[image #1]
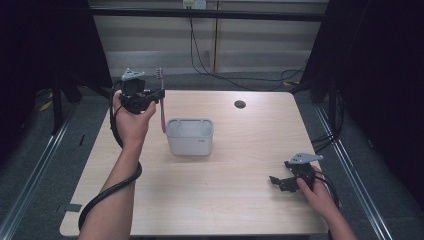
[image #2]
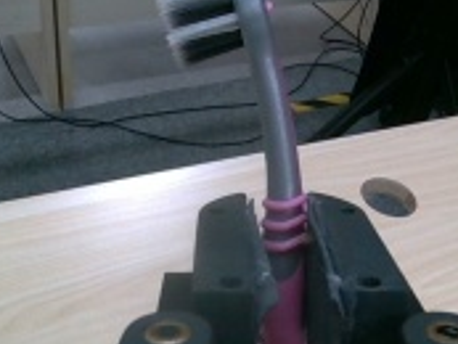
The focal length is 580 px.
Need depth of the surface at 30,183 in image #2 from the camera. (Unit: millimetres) 1401
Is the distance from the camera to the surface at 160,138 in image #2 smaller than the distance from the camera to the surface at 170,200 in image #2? Nope
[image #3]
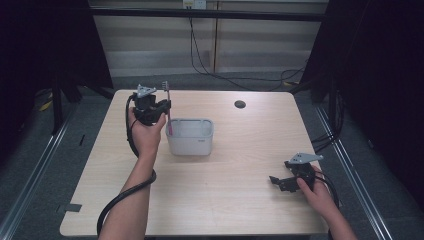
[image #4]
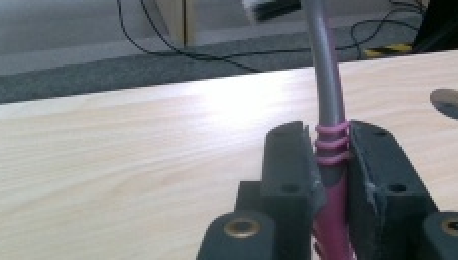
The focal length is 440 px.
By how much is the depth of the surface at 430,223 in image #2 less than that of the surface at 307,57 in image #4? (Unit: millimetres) 1139
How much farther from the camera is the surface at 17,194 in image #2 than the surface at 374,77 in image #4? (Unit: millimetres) 935
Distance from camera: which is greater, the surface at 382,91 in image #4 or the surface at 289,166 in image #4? surface at 382,91 in image #4
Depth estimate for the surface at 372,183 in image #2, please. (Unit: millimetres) 505
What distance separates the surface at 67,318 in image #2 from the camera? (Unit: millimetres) 358
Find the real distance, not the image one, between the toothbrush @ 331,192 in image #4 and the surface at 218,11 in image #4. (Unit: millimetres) 1600
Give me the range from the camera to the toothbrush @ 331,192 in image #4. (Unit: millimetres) 96
